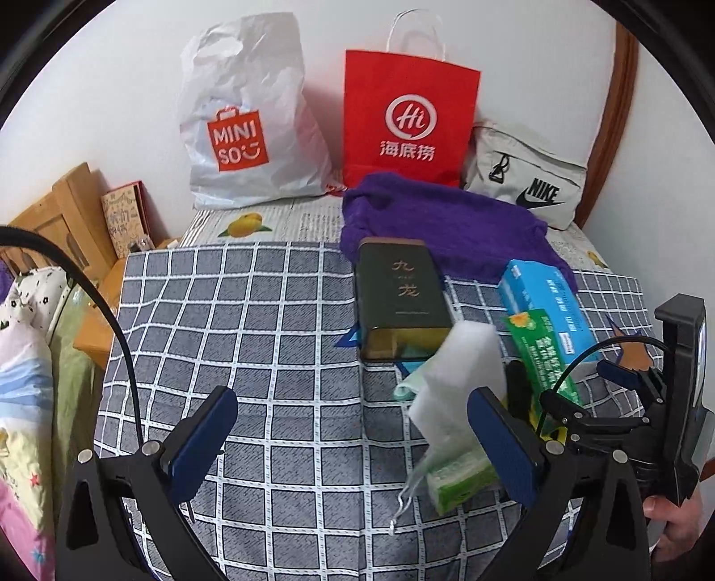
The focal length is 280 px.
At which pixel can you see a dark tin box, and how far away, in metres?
(398, 295), 0.244 metres

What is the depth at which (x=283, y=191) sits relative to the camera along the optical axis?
410 mm

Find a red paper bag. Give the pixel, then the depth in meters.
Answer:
[407, 121], 0.377 meters

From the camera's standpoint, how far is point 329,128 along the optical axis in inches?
19.80

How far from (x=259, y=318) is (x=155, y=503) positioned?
0.260 metres

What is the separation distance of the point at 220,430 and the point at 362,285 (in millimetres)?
192

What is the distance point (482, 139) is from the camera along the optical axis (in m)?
0.419

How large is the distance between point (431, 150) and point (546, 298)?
0.323 meters

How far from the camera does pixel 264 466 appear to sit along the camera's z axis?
19.7cm

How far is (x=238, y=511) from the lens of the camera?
0.557ft

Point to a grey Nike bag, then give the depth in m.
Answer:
(527, 183), 0.426 m

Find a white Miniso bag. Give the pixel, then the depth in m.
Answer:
(250, 116), 0.289 m

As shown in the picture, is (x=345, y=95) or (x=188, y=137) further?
(x=345, y=95)

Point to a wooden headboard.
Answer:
(58, 215)

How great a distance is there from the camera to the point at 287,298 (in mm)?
309

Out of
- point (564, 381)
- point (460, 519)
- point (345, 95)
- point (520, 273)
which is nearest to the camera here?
point (460, 519)

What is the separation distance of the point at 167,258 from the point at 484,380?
39.5cm

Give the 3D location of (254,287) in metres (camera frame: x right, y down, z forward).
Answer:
(-0.118, -0.028, 0.313)

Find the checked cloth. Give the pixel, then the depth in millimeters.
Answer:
(268, 340), 277 millimeters

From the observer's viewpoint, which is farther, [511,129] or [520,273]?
[511,129]

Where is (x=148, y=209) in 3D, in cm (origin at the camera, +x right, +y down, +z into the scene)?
(-59.1, -29.1, 58.9)

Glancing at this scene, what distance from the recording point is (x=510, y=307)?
312 mm

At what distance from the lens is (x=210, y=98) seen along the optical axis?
10.08 inches
